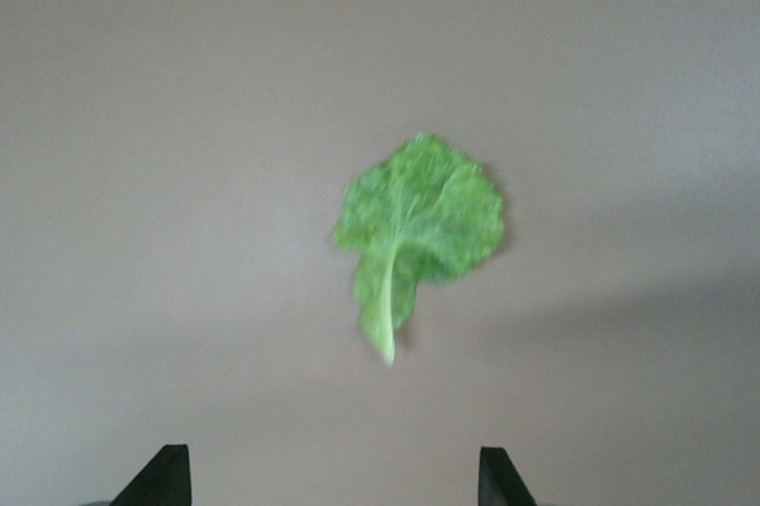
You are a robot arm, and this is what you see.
how far forward along the tool axis is the lettuce relative to the finger tips 22.0 centimeters
What is the lateral distance, with direction, from the gripper tips to the lettuce? 5.3 centimeters to the right
For pointing straight at the lettuce, is the needed shift up or down in the camera frame? Up
